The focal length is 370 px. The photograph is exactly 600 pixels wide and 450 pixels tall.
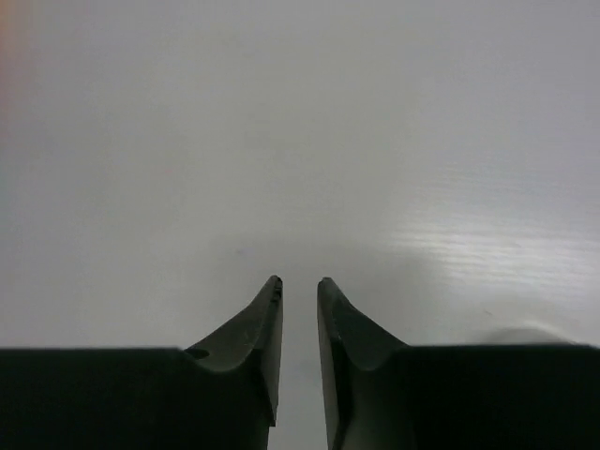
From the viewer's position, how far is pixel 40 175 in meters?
0.382

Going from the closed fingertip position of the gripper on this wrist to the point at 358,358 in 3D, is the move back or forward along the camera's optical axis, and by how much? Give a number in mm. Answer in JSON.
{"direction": "back", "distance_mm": 80}

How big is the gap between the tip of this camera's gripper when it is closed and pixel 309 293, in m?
0.149

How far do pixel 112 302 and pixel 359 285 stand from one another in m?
0.236

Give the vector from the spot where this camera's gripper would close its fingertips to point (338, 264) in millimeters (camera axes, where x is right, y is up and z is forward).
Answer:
(30, -5, 142)

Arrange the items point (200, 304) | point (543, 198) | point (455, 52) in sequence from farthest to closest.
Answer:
point (200, 304) → point (455, 52) → point (543, 198)

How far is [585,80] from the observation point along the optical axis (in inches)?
10.04

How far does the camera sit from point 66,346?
1.176ft

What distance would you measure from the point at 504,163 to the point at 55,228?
41.9 centimetres

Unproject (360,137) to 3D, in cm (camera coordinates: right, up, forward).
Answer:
(4.6, 7.4, 29.4)

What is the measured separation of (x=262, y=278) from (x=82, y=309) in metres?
0.193

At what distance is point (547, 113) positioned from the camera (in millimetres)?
259

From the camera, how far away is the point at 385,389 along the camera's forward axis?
0.129ft

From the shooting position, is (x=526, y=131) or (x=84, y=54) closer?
(x=526, y=131)

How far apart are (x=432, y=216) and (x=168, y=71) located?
28.1 cm

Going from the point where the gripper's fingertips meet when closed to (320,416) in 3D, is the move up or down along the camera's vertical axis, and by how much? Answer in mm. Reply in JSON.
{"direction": "down", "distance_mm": 125}

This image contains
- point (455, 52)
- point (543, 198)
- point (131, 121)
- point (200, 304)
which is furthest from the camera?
point (131, 121)

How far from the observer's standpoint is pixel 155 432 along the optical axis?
29mm

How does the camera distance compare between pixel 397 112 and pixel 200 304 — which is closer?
pixel 397 112

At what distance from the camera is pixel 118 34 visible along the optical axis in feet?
1.222

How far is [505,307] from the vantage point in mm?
256

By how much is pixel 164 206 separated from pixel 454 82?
10.61 inches

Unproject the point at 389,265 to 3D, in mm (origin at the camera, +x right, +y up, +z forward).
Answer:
(66, -28, 281)

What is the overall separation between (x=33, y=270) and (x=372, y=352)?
16.64 inches

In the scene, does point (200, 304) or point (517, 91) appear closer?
point (517, 91)

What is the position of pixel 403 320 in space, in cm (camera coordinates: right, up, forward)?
(7.5, -6.9, 27.5)

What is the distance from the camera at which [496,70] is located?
0.271 meters
